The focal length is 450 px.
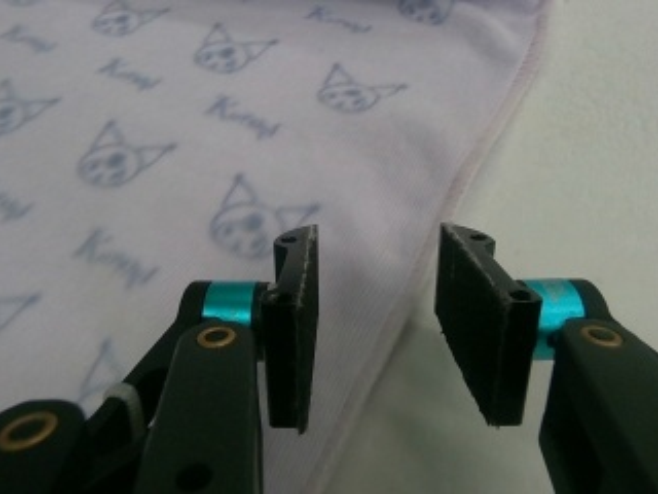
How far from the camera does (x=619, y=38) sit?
16.3 centimetres

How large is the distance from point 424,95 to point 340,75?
31mm

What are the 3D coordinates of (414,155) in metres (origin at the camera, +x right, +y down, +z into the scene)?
(0.027, -0.029, 0.140)

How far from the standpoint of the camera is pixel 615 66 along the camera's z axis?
15.5 cm

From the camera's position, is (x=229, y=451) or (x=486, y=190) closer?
(x=229, y=451)

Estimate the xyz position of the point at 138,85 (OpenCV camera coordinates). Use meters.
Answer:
(-0.071, -0.060, 0.167)

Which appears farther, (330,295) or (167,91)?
(167,91)

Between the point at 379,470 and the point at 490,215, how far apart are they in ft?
0.244

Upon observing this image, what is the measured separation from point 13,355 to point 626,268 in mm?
151

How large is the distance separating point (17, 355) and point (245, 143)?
0.083m

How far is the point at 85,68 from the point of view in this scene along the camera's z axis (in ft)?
0.569

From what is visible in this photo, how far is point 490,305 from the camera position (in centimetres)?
7.3

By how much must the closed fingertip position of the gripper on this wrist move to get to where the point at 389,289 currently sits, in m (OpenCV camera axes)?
(0.006, 0.005, 0.006)

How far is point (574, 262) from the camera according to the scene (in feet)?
0.389

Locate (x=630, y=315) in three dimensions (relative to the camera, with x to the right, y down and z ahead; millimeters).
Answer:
(75, 17, 110)

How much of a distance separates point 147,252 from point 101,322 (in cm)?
2.2

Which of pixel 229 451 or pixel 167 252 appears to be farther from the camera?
pixel 167 252

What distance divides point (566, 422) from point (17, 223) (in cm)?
14.5

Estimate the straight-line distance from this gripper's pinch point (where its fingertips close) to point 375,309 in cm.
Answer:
1.0

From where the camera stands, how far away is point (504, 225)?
126 millimetres

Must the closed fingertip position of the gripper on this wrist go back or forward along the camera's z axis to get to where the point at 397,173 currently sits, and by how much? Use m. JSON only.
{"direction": "forward", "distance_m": 0.025}

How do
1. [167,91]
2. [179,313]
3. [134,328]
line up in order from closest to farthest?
[179,313]
[134,328]
[167,91]

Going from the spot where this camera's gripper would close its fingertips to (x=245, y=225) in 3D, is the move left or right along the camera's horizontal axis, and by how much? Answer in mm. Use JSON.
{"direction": "left", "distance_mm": 32}

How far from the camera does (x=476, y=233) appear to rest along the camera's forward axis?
92 mm

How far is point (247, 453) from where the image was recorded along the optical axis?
49 millimetres

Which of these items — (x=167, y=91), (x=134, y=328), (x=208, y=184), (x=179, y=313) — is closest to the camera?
(x=179, y=313)

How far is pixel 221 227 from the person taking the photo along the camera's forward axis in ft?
0.395
